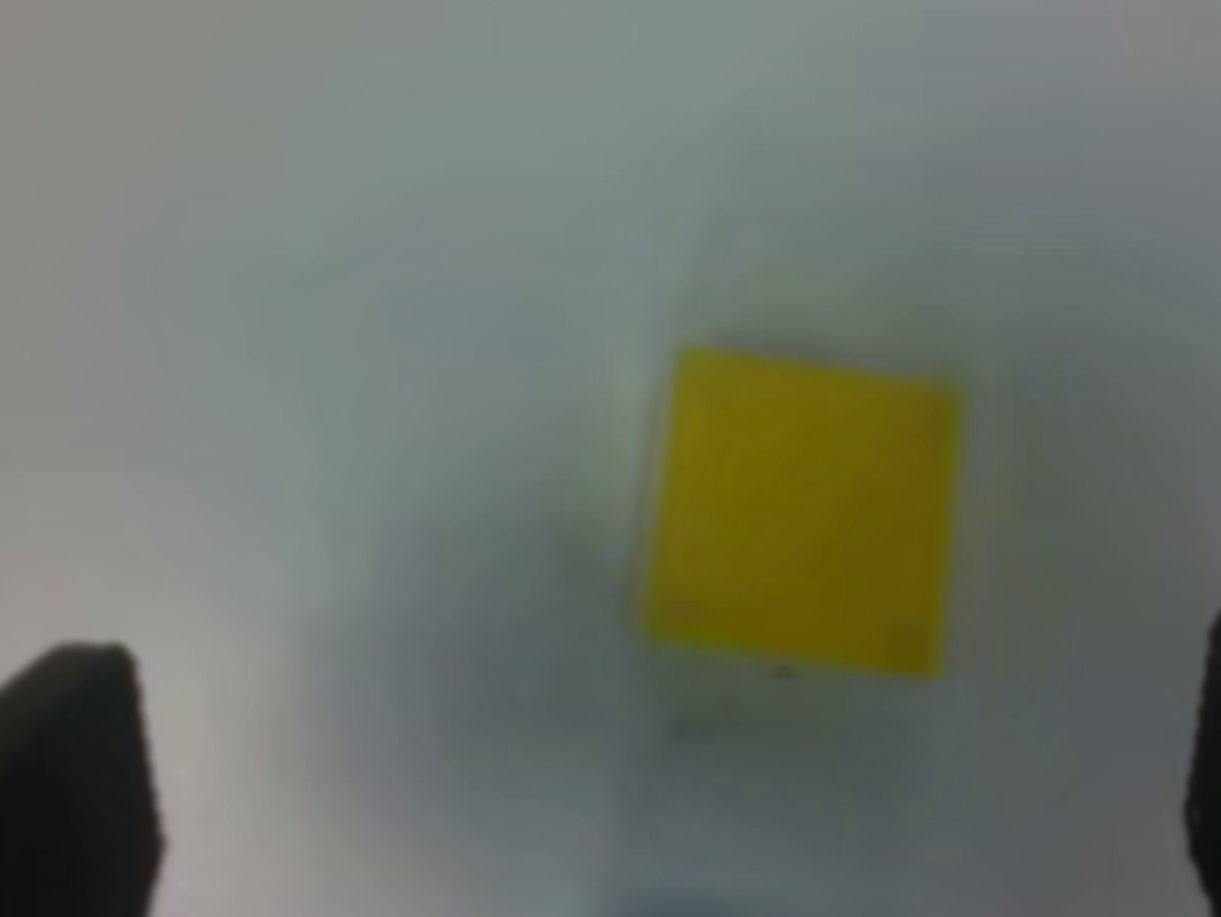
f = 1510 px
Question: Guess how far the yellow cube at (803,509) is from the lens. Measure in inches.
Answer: Approximately 7.9 inches.

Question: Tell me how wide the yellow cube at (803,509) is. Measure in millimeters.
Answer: About 39 millimeters.

